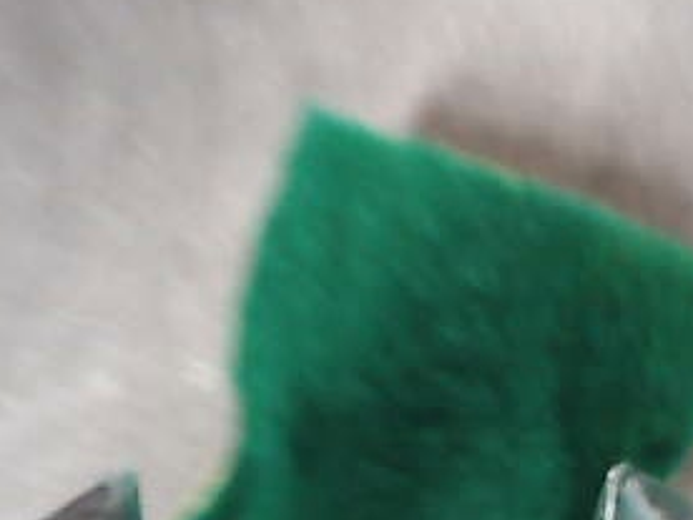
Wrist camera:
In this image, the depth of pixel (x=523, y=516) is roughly 0.17 m.
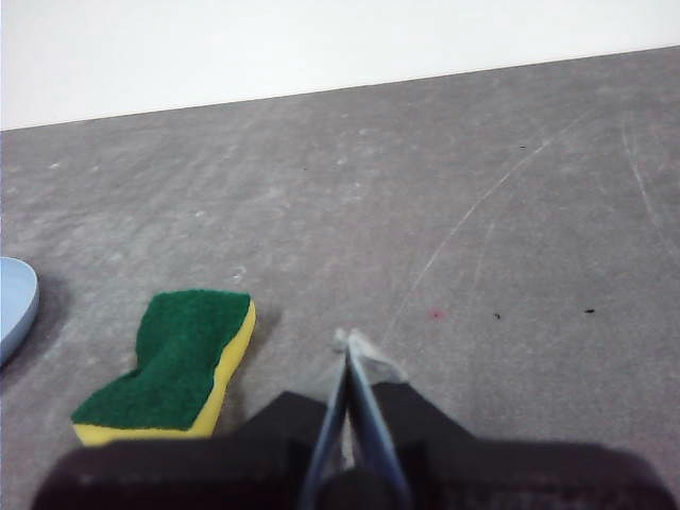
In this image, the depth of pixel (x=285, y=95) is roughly 0.77 m.
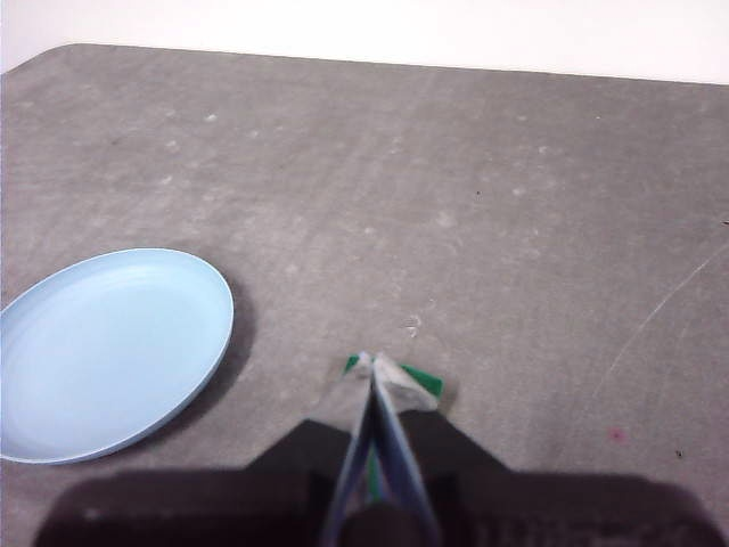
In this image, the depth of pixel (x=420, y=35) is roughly 0.73 m.
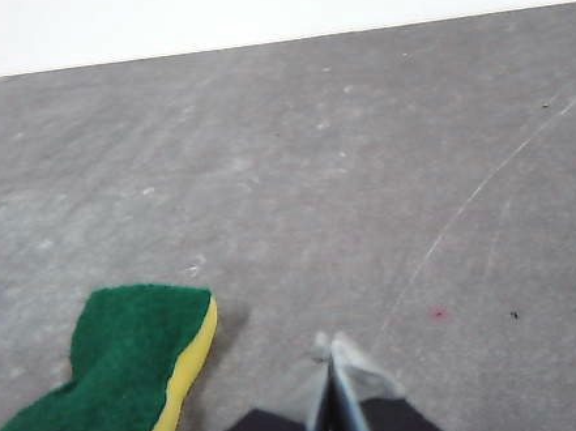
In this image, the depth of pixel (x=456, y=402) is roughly 0.25 m.
